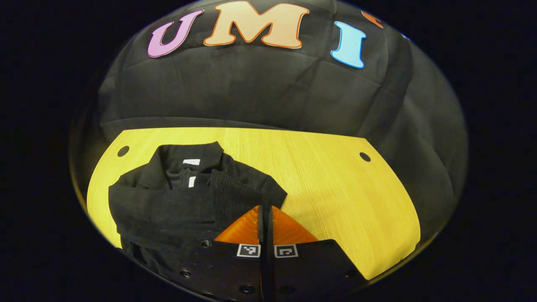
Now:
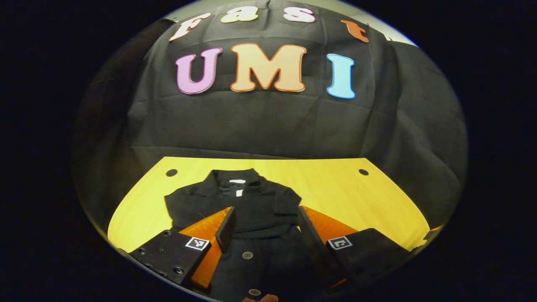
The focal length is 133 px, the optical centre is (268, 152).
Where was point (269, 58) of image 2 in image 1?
[259, 13]
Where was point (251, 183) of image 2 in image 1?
[209, 168]
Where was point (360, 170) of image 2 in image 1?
[361, 154]
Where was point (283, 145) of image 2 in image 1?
[266, 112]
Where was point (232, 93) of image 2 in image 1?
[205, 49]
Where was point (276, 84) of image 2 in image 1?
[263, 38]
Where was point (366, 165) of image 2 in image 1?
[368, 148]
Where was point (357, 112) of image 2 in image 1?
[364, 84]
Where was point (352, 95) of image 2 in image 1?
[361, 65]
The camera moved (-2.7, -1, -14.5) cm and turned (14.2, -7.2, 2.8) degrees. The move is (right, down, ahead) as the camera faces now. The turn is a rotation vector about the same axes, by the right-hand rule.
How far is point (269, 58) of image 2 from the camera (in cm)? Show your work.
Same point in image 1: (259, 13)
Lens distortion: too large to triangulate
Depth ≈ 46.4 cm
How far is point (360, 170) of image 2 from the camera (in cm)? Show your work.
Same point in image 1: (361, 154)
Lens distortion: too large to triangulate
Depth ≈ 46.6 cm
